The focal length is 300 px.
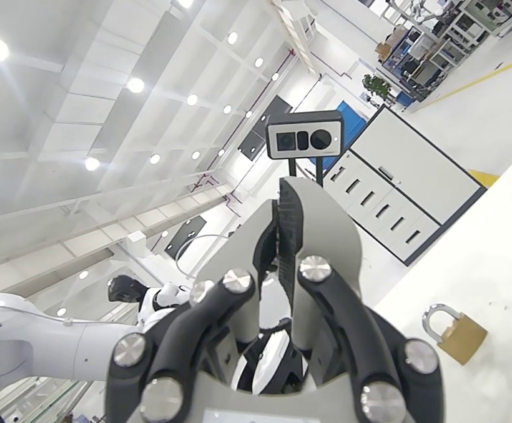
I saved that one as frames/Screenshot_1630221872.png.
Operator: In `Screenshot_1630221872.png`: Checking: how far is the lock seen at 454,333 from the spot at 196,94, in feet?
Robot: 18.1 feet
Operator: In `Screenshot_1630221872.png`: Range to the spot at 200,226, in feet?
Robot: 20.8 feet
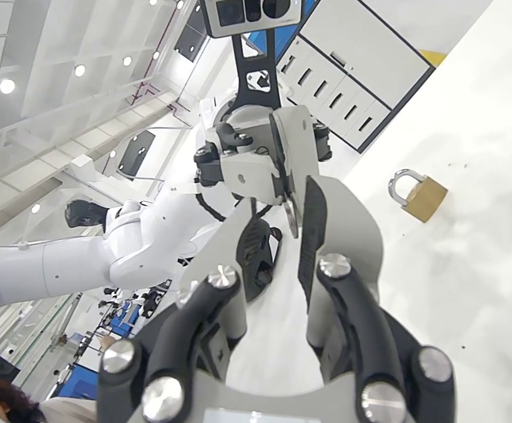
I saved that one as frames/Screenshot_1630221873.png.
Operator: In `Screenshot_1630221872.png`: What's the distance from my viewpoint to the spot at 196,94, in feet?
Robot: 17.1 feet
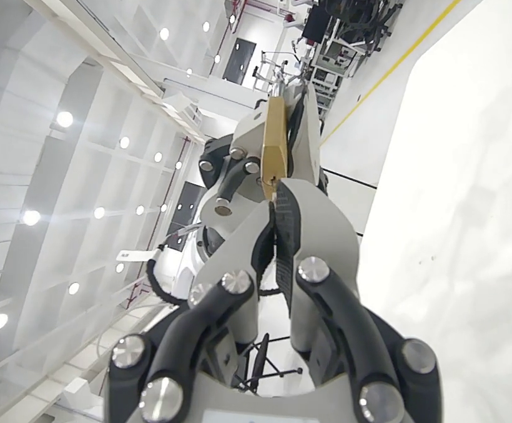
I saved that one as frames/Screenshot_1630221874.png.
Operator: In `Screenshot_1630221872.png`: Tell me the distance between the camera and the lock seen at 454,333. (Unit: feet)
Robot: 1.0 feet
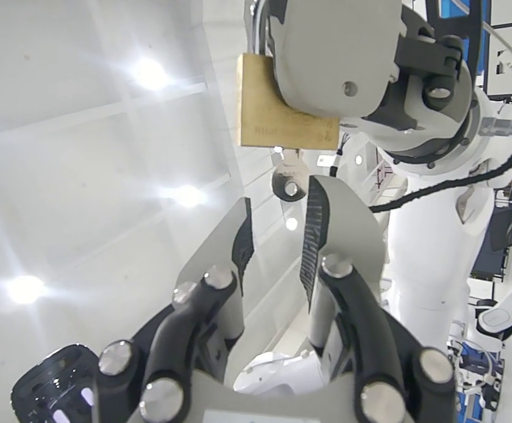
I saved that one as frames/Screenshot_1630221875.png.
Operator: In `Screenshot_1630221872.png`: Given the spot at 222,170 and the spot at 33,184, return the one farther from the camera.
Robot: The spot at 222,170
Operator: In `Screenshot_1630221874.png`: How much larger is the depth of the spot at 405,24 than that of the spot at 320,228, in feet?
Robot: 9.5 feet
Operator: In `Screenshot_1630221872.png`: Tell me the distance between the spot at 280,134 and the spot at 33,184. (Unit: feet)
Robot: 15.5 feet
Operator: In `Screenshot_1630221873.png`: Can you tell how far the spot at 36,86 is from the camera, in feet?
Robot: 13.4 feet
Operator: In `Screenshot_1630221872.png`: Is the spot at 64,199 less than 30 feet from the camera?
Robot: Yes
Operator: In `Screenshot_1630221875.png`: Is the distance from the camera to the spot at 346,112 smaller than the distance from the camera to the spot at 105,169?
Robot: Yes
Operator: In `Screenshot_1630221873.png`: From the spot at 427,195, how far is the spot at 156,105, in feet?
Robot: 20.9 feet
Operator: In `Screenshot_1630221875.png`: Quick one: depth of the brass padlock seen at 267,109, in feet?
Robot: 0.3 feet
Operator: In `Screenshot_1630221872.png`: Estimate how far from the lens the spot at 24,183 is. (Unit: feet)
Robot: 12.4 feet
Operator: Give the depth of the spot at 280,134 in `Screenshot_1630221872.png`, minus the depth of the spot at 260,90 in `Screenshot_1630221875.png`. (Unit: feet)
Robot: 0.5 feet
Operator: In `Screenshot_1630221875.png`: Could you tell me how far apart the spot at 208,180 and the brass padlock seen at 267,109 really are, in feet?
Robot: 13.8 feet
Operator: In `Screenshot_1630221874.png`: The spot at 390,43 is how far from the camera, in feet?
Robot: 11.0 feet
